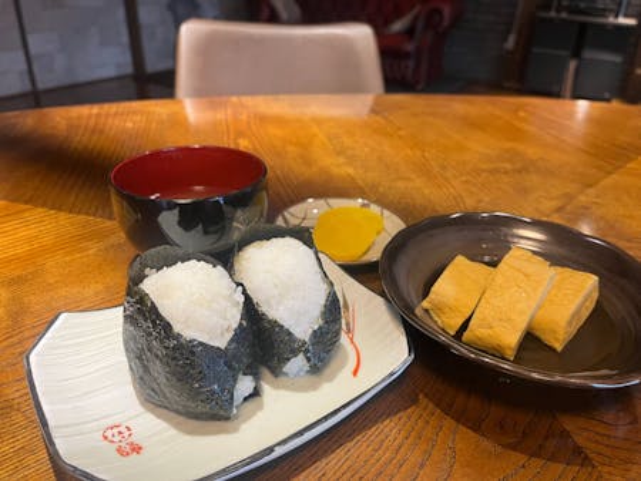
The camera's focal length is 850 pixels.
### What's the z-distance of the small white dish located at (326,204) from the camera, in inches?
It's 26.7 in away.

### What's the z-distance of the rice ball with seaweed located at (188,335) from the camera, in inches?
It's 17.9 in away.

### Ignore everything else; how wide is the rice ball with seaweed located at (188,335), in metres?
Close to 0.067 m.

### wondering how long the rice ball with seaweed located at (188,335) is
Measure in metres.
My estimate is 0.097 m.

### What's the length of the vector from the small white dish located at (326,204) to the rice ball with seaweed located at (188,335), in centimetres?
Straight line: 25.0 cm.

